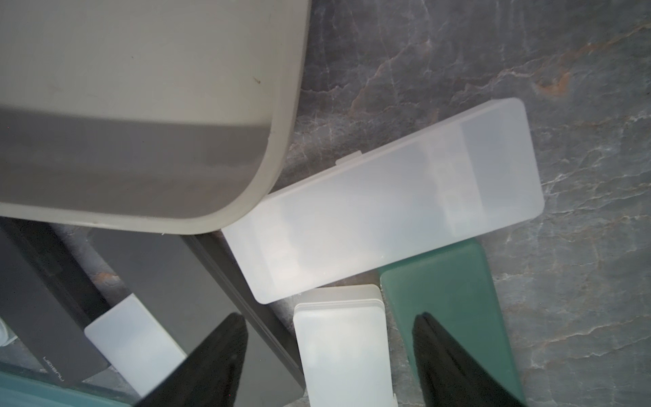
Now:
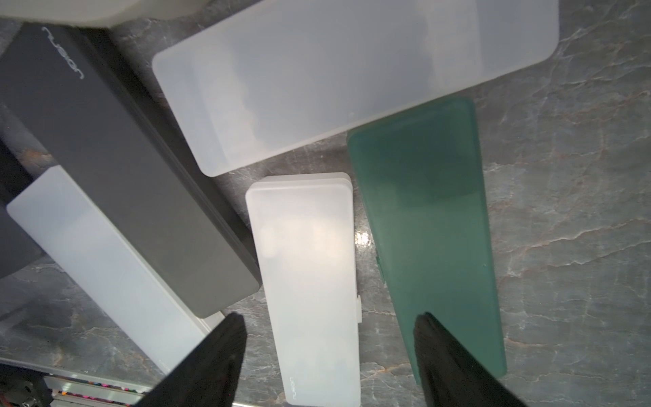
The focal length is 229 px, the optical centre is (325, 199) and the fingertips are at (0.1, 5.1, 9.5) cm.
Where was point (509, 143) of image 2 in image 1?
[516, 257]
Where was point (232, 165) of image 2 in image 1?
[282, 293]
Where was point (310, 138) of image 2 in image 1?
[348, 273]
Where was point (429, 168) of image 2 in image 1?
[450, 293]
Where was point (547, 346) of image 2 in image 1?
out of view
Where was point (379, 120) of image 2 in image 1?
[406, 259]
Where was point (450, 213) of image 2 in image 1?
[472, 328]
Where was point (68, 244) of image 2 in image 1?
[132, 356]
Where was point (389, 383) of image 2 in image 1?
out of view
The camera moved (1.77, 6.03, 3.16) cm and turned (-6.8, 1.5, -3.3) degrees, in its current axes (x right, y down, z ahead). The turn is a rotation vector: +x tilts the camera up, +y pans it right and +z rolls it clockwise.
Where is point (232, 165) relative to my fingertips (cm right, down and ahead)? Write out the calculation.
Match in image 1: (282, 293)
Lens distortion: small, but non-square pixels can throw off triangulation
Depth ≈ 13.7 cm
Right of the camera = (x − centre x) × depth / focal length = (232 − 325) × 13.7 / 229 = -5.6 cm
Down from the camera = (y − centre y) × depth / focal length = (165 − 199) × 13.7 / 229 = -2.0 cm
From the fingertips = (right, down, depth) − fingertips = (-5.6, -2.0, 13.7) − (0.1, 5.1, 9.5) = (-5.7, -7.1, 4.2) cm
Would the fingertips close on that exact spot? no
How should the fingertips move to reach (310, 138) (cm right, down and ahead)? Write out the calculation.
Match in image 1: (348, 273)
Lens distortion: small, but non-square pixels can throw off triangulation
Depth ≈ 12.9 cm
Right of the camera ≈ -0.9 cm
Down from the camera ≈ -3.2 cm
From the fingertips = (right, down, depth) − fingertips = (-0.9, -3.2, 12.9) − (0.1, 5.1, 9.5) = (-1.0, -8.3, 3.4) cm
Would the fingertips close on that exact spot? no
